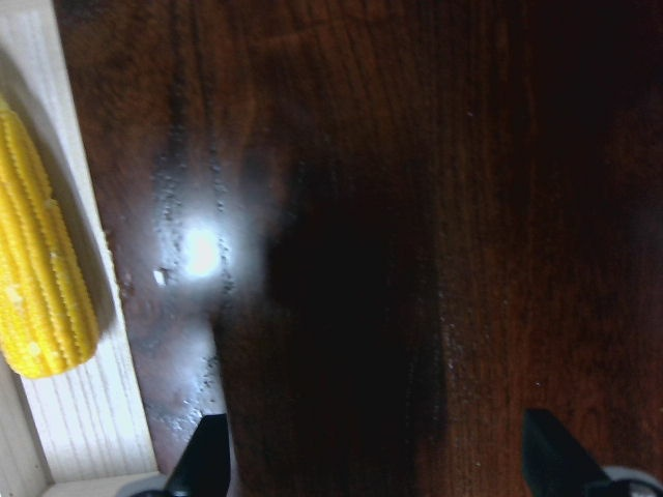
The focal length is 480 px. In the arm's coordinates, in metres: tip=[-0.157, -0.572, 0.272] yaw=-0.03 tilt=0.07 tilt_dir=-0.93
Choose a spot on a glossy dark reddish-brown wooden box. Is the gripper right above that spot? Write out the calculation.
Glossy dark reddish-brown wooden box: pixel (413, 208)
Spot straight below the gripper: (355, 347)
Offset right in the picture ≈ 0.026 m
Offset up in the picture ≈ 0.066 m
Picture right, in the arm's axes = (cos(yaw), sin(yaw)) = (cos(-0.03), sin(-0.03)) = (1.000, -0.030)
Picture up, in the arm's axes = (-sin(yaw), cos(yaw)) = (0.030, 1.000)
Move = offset right · picture right + offset up · picture up = 0.026 · (1.000, -0.030) + 0.066 · (0.030, 1.000) = (0.028, 0.065) m
New position = tip + move = (-0.157, -0.572) + (0.028, 0.065) = (-0.129, -0.507) m
Length of the move = √(0.028² + 0.065²) = 0.071 m
Lined up (within 0.02 m)? 0.071 ≥ 0.02, so no
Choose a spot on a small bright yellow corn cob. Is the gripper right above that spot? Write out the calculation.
Small bright yellow corn cob: pixel (47, 279)
Spot straight below the gripper: (355, 347)
Offset right in the picture ≈ -0.167 m
Offset up in the picture ≈ 0.027 m
Picture right, in the arm's axes = (cos(yaw), sin(yaw)) = (cos(-0.03), sin(-0.03)) = (1.000, -0.030)
Picture up, in the arm's axes = (-sin(yaw), cos(yaw)) = (0.030, 1.000)
Move = offset right · picture right + offset up · picture up = -0.167 · (1.000, -0.030) + 0.027 · (0.030, 1.000) = (-0.166, 0.032) m
New position = tip + move = (-0.157, -0.572) + (-0.166, 0.032) = (-0.323, -0.540) m
Length of the move = √((-0.166)² + 0.032²) = 0.169 m
Lined up (within 0.02 m)? 0.169 ≥ 0.02, so no
